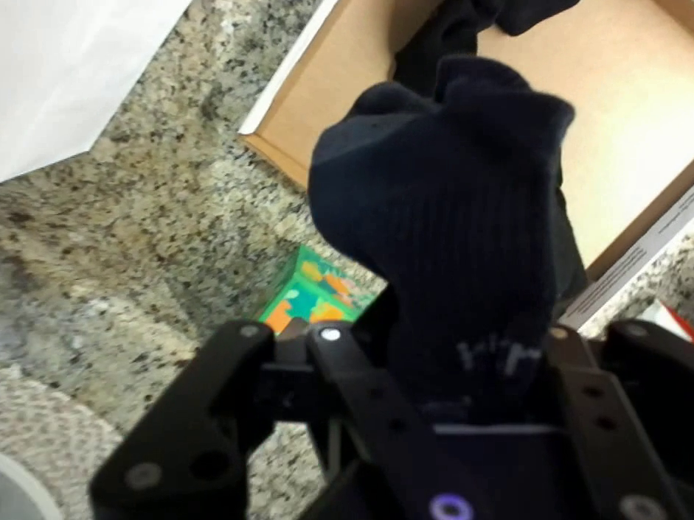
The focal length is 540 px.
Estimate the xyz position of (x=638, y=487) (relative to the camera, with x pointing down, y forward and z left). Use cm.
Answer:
(3.1, 7.5, -3.9)

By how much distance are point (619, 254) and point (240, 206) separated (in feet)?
1.32

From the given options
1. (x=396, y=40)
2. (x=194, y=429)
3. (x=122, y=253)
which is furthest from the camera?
(x=122, y=253)

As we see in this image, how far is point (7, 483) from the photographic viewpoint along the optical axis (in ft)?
1.74

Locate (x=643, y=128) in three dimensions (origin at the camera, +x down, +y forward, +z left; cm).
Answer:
(-12.9, 54.2, -28.9)

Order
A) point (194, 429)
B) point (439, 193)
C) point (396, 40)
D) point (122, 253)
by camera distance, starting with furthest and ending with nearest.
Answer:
1. point (122, 253)
2. point (396, 40)
3. point (439, 193)
4. point (194, 429)

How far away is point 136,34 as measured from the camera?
0.44 metres

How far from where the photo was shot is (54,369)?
0.51 m

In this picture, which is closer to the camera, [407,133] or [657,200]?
[407,133]

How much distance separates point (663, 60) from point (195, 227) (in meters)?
0.49

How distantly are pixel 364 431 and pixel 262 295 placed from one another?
0.53m

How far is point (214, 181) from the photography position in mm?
564

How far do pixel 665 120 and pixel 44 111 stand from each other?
55.1 cm

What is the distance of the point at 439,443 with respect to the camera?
0.08 m

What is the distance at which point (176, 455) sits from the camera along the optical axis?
87 millimetres

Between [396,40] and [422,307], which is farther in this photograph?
[396,40]

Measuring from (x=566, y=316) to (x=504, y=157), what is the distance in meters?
0.54

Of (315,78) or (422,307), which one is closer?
(422,307)

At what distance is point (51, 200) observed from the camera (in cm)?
56.5

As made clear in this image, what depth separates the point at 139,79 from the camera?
1.720ft

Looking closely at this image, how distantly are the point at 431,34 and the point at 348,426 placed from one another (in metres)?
0.45

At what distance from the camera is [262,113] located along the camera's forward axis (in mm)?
526

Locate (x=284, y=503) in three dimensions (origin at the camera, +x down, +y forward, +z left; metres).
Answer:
(0.259, 0.572, 0.067)
